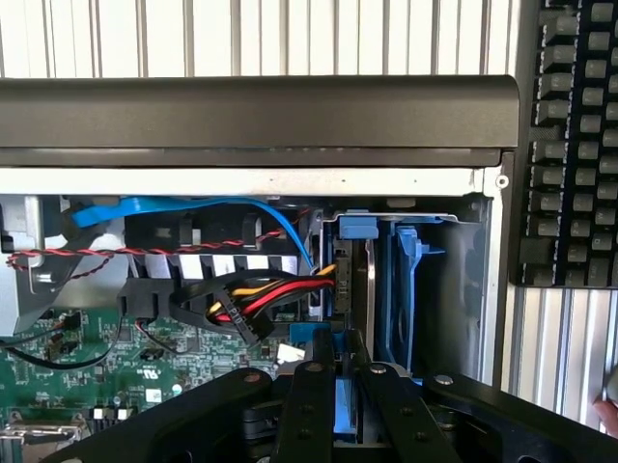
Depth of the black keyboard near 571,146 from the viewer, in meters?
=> 0.279 m
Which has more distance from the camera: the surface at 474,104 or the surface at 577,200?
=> the surface at 577,200
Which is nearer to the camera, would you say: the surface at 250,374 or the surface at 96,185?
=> the surface at 250,374
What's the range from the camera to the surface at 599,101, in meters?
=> 0.271 m
